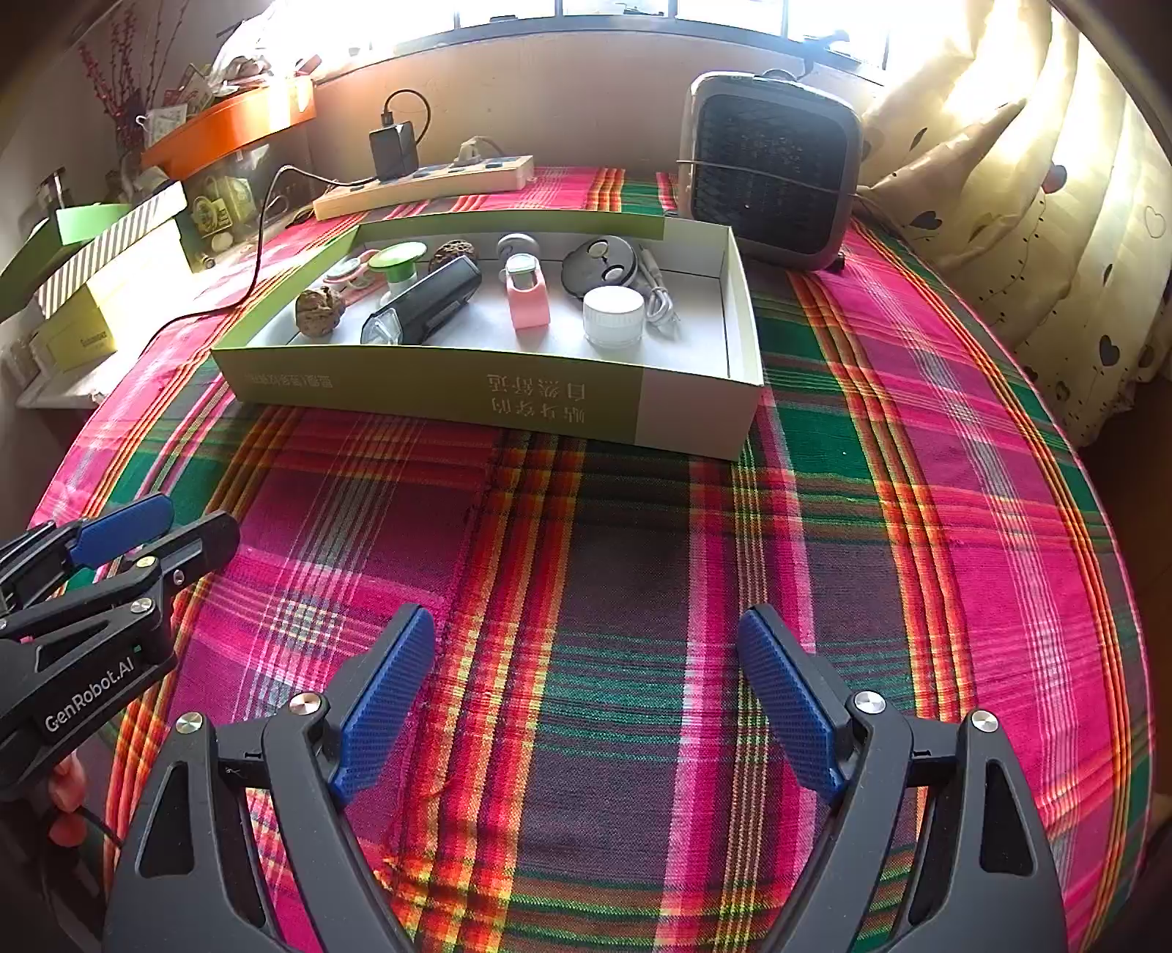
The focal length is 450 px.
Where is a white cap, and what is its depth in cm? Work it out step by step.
Location: (614, 316)
Edges: (582, 319), (645, 315)
Size in the image = √((645 − 582)² + (319 − 315)²) = 63 px
Physical size ≈ 2.7 cm
Distance = focal length × physical size / size in the image = 450 × 2.7 / 63 = 19.3 cm
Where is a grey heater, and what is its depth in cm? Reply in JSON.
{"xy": [770, 177], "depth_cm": 21.2}
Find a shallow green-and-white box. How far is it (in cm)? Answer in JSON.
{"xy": [477, 389], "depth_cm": 15.0}
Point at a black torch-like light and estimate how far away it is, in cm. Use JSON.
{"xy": [433, 301], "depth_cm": 18.9}
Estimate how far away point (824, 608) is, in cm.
12.1
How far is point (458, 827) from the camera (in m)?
0.087
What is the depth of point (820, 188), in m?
0.201
